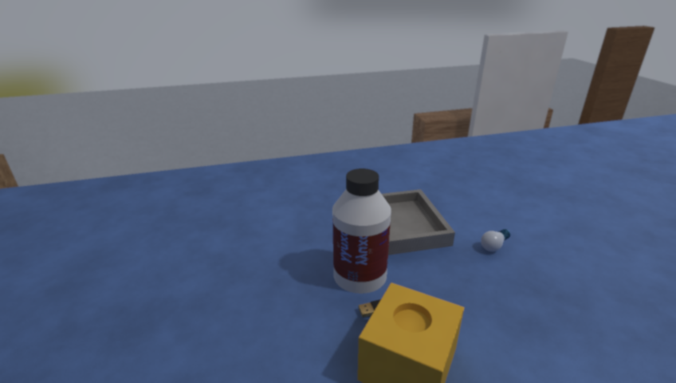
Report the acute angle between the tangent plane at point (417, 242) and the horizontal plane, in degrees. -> 90 degrees
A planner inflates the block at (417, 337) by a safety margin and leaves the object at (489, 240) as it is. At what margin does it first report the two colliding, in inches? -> 5.6 inches
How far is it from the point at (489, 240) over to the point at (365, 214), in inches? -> 6.7 inches
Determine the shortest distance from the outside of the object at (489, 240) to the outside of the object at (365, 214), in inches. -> 4.6 inches
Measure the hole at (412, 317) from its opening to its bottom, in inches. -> 0.3 inches
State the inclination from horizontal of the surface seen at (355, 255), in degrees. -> 90 degrees
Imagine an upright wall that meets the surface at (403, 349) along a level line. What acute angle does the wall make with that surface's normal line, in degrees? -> 1 degree
